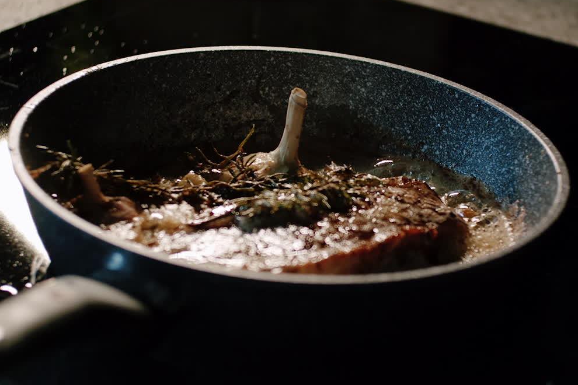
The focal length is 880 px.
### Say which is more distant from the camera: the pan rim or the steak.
the steak

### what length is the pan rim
238 mm

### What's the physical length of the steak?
189 mm

